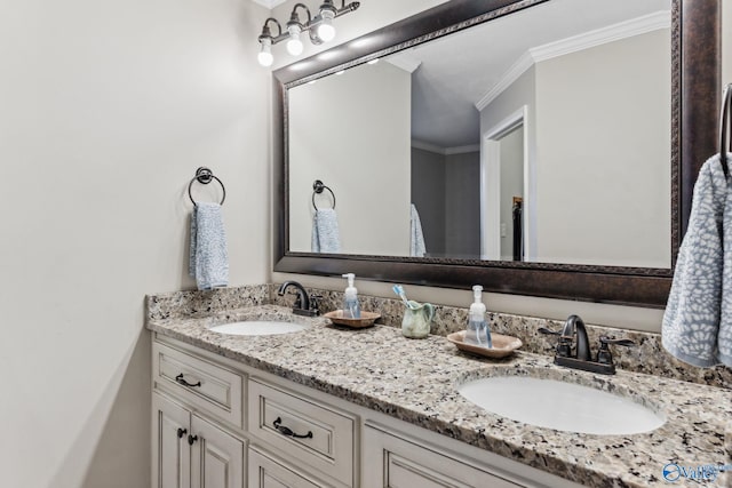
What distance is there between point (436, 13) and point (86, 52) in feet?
4.15

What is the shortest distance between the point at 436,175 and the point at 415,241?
0.84 feet

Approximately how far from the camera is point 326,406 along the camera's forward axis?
101 centimetres

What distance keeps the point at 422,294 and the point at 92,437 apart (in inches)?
52.2

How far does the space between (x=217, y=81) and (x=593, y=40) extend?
4.90 feet

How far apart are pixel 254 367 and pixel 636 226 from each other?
110 centimetres

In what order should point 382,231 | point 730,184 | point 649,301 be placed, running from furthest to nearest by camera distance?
point 382,231, point 649,301, point 730,184

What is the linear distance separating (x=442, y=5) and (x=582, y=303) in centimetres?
109

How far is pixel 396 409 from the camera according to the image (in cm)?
85

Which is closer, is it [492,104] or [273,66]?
[492,104]

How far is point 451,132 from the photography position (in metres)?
1.51

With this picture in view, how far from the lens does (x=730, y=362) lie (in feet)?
1.94

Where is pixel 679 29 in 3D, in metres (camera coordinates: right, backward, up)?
(0.76, -1.02, 0.52)

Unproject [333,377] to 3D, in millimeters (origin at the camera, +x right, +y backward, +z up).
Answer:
(-78, -1011, -321)

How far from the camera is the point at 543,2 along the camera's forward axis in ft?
4.09

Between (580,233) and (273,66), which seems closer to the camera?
(580,233)

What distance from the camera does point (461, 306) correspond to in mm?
1436

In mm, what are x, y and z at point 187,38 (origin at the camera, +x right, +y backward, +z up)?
(-760, -1790, 874)

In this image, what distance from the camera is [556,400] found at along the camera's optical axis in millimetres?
1019

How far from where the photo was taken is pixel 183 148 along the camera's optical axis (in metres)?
1.78

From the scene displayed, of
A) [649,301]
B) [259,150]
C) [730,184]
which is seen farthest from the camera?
[259,150]

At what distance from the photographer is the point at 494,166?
1.38 metres

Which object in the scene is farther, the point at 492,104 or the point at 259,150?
the point at 259,150
